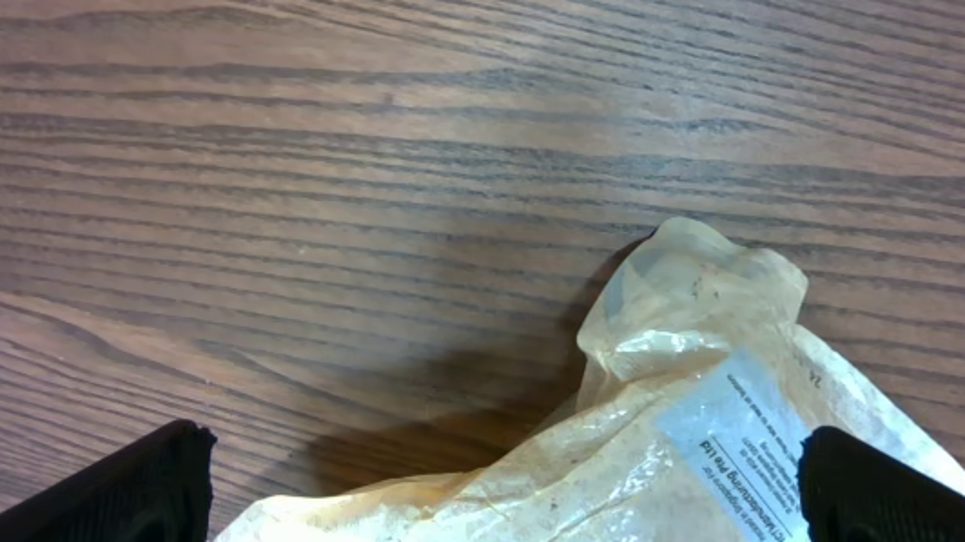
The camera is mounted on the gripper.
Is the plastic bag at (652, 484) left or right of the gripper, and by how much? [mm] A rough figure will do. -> 34 millimeters right
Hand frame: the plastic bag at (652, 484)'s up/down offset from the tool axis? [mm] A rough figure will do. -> 49 millimeters down
